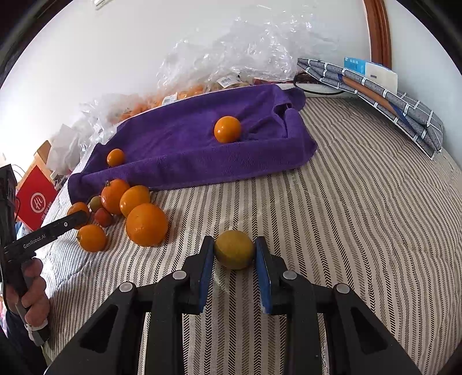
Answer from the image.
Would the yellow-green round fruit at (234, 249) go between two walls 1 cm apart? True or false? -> False.
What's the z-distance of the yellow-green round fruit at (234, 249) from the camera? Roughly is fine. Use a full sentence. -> The estimated depth of the yellow-green round fruit at (234, 249) from the camera is 11 cm.
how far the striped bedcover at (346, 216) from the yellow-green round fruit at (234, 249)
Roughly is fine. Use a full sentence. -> distance from the striped bedcover at (346, 216) to the yellow-green round fruit at (234, 249) is roughly 10 cm
